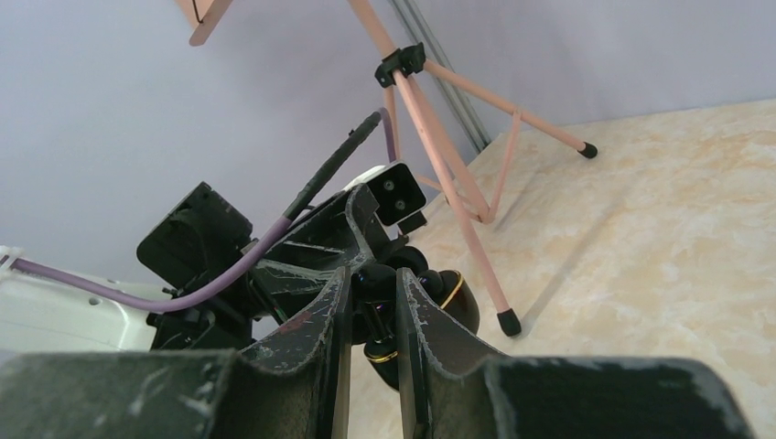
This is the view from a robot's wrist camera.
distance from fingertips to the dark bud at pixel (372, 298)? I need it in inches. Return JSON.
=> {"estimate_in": 0.3}
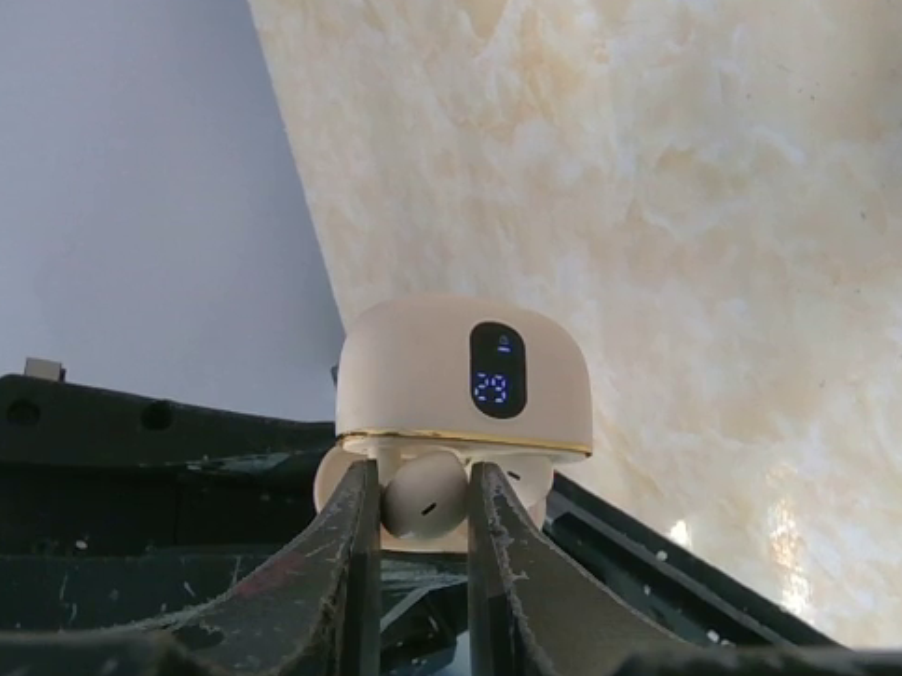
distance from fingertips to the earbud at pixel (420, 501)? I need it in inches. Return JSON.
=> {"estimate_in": 0.3}
